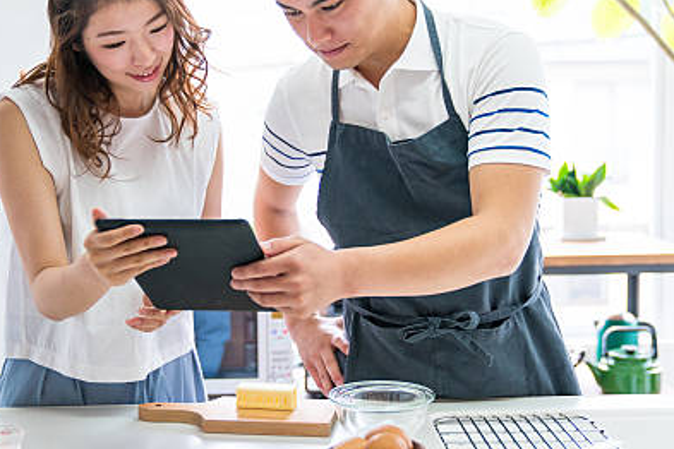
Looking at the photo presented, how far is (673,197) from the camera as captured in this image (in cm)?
366

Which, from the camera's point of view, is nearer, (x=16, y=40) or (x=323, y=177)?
(x=323, y=177)

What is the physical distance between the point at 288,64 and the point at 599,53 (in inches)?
47.6

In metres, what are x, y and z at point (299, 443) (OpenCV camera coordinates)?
(-0.05, 0.27, 1.18)

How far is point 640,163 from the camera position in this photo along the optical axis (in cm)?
376

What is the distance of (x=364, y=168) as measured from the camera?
4.69 ft

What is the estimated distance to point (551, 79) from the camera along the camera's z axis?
11.9 ft

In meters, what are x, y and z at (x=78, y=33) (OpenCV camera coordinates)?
(-0.40, -0.29, 1.42)

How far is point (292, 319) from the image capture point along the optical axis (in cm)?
148

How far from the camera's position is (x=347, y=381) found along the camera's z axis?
4.84ft

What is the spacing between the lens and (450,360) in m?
1.37

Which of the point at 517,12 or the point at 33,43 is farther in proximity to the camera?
the point at 517,12

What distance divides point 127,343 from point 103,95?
40cm

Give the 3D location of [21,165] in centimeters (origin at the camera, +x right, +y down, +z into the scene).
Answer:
(-47, -9, 137)

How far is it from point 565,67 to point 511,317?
2437mm

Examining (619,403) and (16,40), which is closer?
(619,403)

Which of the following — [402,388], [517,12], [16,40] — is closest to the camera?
[402,388]

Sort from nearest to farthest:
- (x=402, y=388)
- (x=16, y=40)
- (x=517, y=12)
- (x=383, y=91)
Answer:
(x=402, y=388) < (x=383, y=91) < (x=16, y=40) < (x=517, y=12)

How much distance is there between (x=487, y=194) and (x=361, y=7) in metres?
0.31

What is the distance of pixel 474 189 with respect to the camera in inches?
50.4

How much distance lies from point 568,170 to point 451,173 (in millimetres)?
1846

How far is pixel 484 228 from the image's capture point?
1221 millimetres

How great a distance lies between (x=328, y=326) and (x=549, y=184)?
1.87 metres
